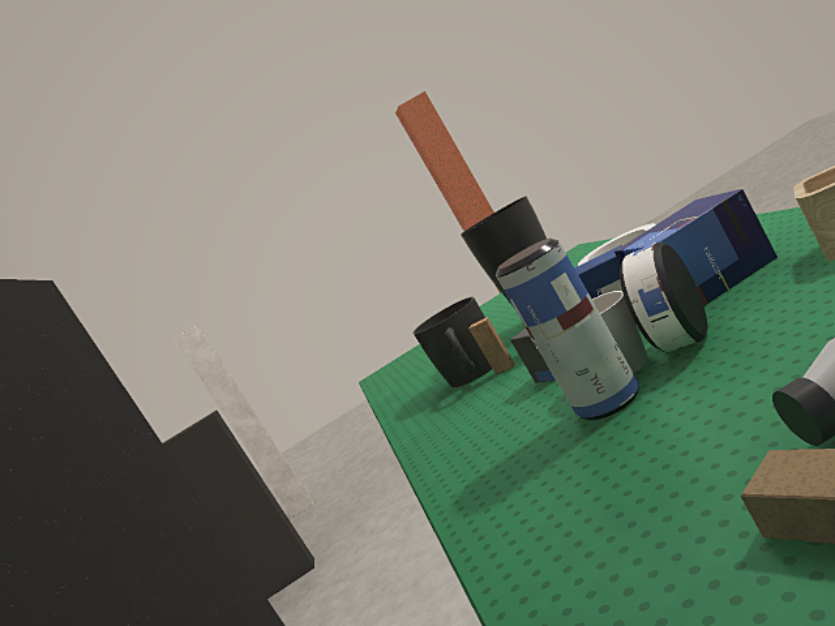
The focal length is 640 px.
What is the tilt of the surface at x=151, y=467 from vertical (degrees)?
Approx. 0°.
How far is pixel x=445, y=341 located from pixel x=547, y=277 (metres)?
Approx. 0.309 meters.
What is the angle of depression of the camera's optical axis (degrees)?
Approx. 7°.
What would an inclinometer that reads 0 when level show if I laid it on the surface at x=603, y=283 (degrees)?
Approx. 90°.
